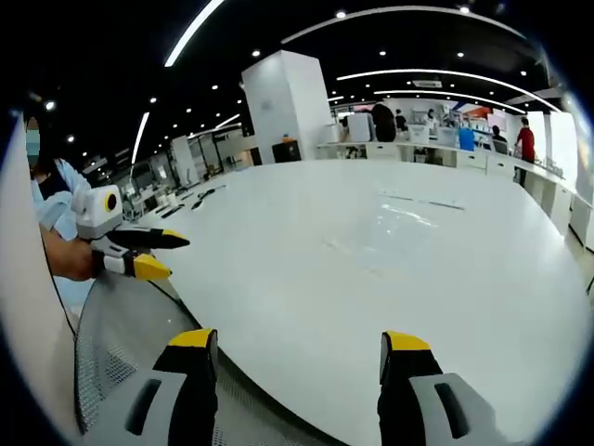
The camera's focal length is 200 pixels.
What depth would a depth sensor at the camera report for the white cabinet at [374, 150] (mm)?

2205

